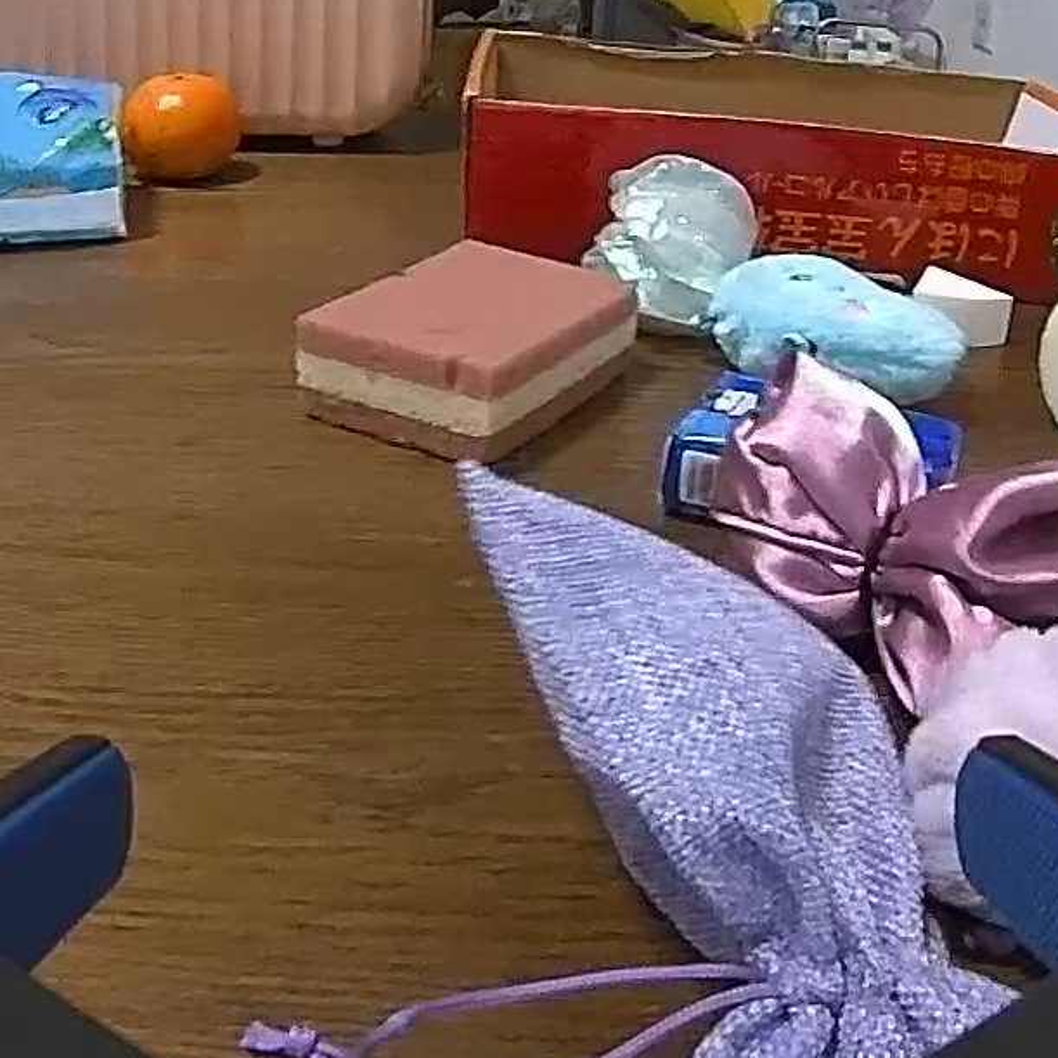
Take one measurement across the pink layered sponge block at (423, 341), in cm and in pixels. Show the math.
Actual span ~ 9.9 cm
Opposite edges: (304, 312), (606, 386)
Apparent span = sqrt((606 - 304)**2 + (386 - 312)**2) = 311 px
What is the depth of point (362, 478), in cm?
36.7
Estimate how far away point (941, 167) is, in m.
0.526
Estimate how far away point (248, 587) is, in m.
0.310
